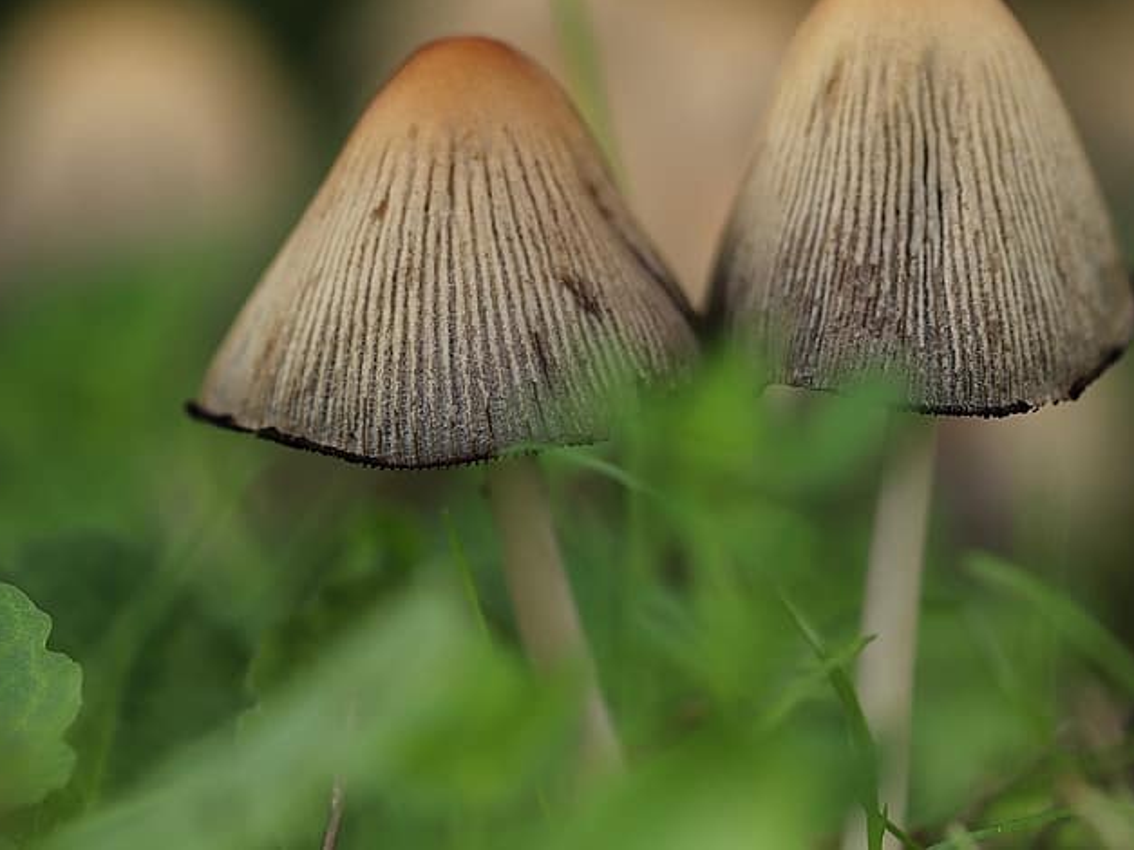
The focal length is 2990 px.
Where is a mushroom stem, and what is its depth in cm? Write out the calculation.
Pixel: (896, 612)
Endpoints: (859, 847), (914, 420)
Apparent size = √((914 − 859)² + (847 − 420)²) = 431 px
Physical size ≈ 2.9 cm
Depth = focal length × physical size ÷ apparent size = 2990 × 2.9 ÷ 431 = 20.1 cm
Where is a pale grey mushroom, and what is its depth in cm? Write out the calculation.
Pixel: (462, 310)
Endpoints: (424, 49), (586, 765)
Apparent size = √((586 − 424)² + (765 − 49)²) = 734 px
Physical size ≈ 4.8 cm
Depth = focal length × physical size ÷ apparent size = 2990 × 4.8 ÷ 734 = 19.6 cm
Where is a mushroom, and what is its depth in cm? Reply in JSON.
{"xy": [919, 245], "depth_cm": 19.3}
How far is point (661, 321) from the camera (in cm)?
19.7
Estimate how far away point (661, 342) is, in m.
0.20
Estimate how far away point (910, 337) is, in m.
0.19
